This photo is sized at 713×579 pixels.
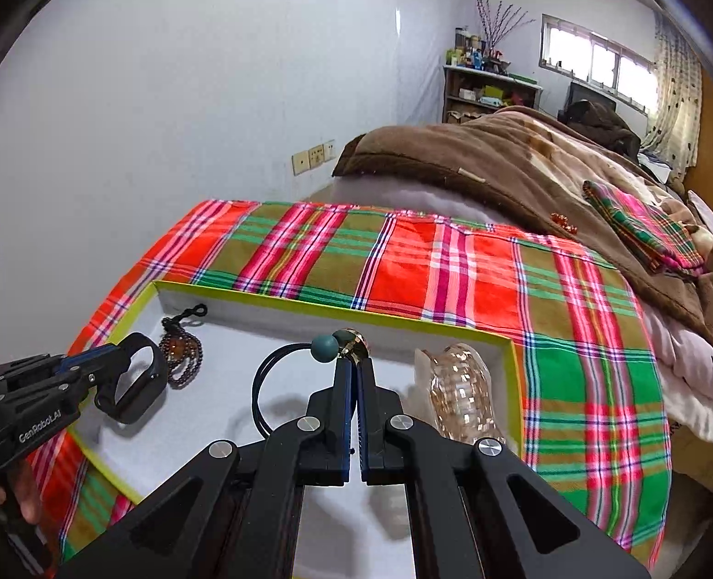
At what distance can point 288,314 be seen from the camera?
18.1cm

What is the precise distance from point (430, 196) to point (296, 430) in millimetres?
345

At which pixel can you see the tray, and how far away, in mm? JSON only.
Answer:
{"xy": [279, 303], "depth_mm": 178}

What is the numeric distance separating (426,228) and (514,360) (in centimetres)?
16.9

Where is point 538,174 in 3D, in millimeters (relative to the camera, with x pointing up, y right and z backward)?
(218, 343, -419)

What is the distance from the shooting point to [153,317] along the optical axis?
0.199 meters

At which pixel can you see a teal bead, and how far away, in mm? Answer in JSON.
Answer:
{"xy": [324, 348], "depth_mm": 122}

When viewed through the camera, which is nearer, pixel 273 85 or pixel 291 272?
pixel 291 272

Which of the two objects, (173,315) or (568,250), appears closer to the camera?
(173,315)

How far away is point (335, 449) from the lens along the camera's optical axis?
0.069 meters

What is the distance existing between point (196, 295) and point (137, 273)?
0.477ft

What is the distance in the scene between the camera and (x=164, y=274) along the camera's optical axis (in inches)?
9.71

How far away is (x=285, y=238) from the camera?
26.7cm

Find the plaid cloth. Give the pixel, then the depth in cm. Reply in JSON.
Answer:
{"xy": [444, 264], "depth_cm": 23.0}

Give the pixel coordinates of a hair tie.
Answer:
[268, 379]

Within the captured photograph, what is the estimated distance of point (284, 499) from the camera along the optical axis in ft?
0.156

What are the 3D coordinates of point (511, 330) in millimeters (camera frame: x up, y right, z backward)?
(-30, 118, -189)

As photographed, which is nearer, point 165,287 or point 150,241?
point 165,287

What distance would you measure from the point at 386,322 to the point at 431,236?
0.129 m

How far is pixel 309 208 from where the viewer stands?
0.306 meters

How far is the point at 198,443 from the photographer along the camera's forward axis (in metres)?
0.136
